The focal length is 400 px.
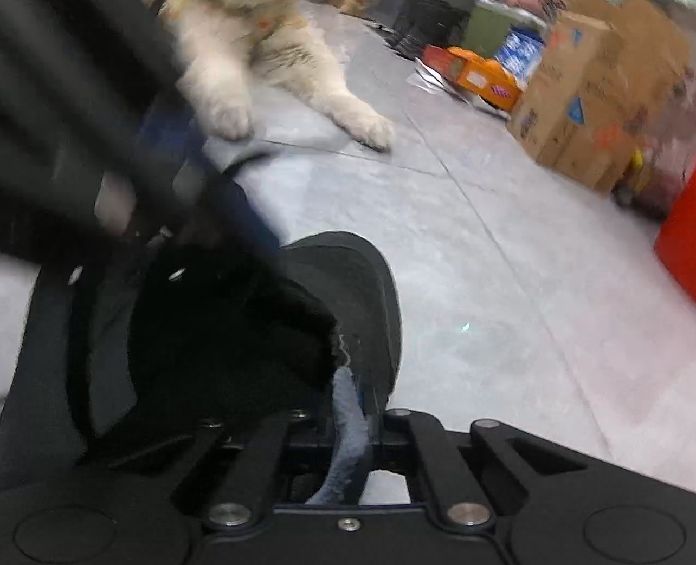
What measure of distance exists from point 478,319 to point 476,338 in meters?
0.023

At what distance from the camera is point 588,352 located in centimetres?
33.7

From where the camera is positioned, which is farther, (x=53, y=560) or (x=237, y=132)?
(x=237, y=132)

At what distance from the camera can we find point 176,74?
9.1 centimetres

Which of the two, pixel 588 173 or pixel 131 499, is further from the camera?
pixel 588 173

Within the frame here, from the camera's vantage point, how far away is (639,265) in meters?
0.556

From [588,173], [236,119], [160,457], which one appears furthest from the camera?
[588,173]

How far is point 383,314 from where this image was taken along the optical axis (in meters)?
0.190

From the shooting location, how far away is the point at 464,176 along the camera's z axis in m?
0.536

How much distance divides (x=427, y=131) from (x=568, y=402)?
496 mm

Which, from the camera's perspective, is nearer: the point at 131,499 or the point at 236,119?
the point at 131,499

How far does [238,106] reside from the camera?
0.411 metres

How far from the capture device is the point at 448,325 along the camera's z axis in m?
0.306

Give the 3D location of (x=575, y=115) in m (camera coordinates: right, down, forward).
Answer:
(0.433, -0.326, 0.639)

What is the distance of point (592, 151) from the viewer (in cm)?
68.6

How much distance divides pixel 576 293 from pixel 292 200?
1.064 ft

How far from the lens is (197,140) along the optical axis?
0.094 m

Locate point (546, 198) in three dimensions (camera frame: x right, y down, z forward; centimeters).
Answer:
(32.3, -14.1, 59.6)

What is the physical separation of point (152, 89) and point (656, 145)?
95.0cm

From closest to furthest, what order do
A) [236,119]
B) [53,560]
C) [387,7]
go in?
[53,560], [236,119], [387,7]

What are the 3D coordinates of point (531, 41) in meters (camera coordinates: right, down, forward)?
(0.565, -0.759, 1.006)

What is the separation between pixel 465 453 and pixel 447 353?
0.676 ft

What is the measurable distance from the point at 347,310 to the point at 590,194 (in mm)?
772
